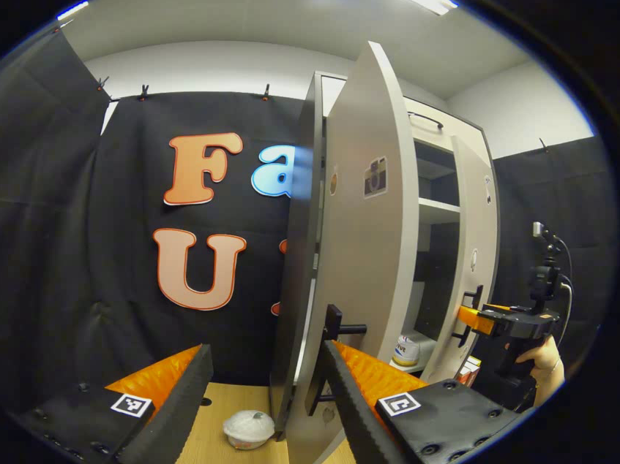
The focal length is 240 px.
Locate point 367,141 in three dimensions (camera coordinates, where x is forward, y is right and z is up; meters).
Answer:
(0.238, 0.068, 0.113)

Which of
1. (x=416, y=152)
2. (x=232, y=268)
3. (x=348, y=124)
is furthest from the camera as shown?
(x=232, y=268)

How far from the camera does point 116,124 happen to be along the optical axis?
1.957 feet

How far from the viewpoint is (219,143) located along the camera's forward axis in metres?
0.76

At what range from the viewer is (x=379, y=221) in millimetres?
207

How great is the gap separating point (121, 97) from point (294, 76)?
2.825 feet

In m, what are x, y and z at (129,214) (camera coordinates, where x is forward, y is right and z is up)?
(0.650, -0.635, 0.080)

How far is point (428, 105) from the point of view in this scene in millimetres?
514

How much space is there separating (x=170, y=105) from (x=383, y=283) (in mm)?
1024

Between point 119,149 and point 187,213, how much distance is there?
1.376ft

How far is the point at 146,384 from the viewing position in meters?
0.07

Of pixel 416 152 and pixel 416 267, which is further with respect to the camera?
pixel 416 267

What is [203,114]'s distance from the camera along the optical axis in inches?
29.41

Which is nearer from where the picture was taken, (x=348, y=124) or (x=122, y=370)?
(x=348, y=124)

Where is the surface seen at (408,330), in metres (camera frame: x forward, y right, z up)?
(0.778, 0.401, -0.419)

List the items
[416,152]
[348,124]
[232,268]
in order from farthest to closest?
[232,268], [416,152], [348,124]

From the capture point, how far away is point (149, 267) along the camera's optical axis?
0.68 m

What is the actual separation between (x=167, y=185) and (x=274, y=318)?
68.4 centimetres

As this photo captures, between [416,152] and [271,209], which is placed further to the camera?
[271,209]

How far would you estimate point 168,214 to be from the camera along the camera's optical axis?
70.2 centimetres

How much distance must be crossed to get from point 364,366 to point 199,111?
1.00 m

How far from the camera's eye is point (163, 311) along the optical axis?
696 millimetres

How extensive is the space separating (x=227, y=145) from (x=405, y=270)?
2.647 ft
